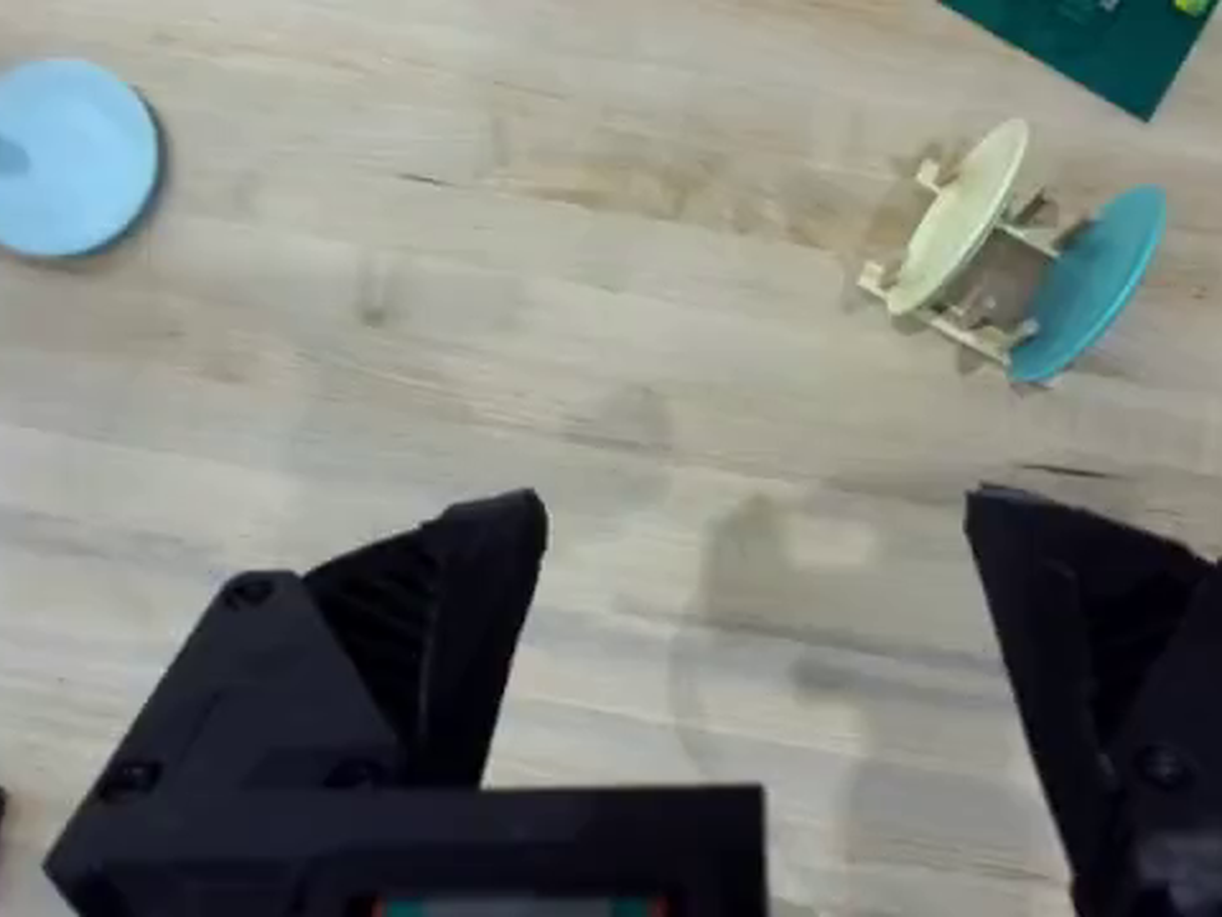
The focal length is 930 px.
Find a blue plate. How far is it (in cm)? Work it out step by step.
Location: (59, 156)
Endpoints: (59, 59), (59, 258)
Size in pixels = 258 − 59 = 199 px
Actual size ≈ 11.8 cm
Distance = focal length × actual size / size in pixels = 930 × 11.8 / 199 = 55.1 cm
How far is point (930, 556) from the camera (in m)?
0.528
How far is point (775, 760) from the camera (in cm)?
52.0
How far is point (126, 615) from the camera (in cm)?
52.2
